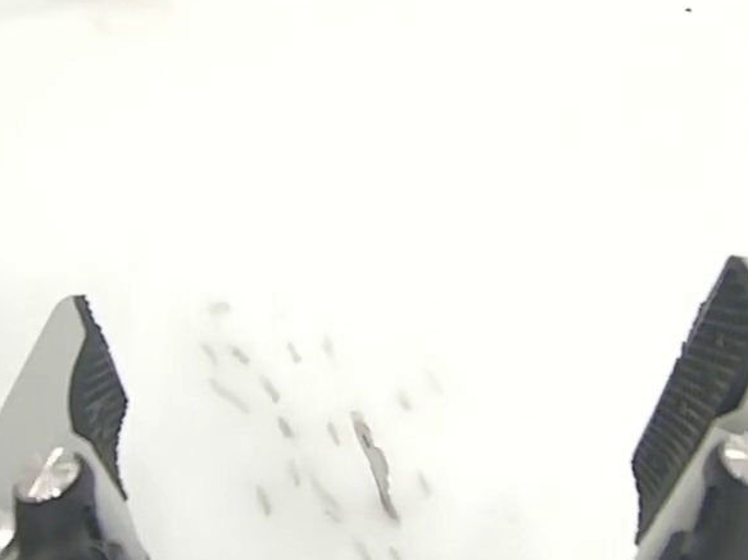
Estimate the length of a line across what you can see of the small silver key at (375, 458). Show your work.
Physical size ≈ 3.5 cm
Edge pixels: (358, 414), (398, 518)
Size in pixels = √((398 − 358)² + (518 − 414)²) = 111 px
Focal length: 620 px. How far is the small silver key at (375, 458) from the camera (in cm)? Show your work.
Depth = focal length × physical size ÷ size in pixels = 620 × 3.5 ÷ 111 = 19.5 cm
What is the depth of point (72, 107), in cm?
26.0
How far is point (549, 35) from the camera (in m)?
0.326
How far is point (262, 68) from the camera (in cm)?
28.5
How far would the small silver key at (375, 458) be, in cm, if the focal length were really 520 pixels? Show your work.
Depth = focal length × physical size ÷ size in pixels = 520 × 3.5 ÷ 111 = 16.4 cm
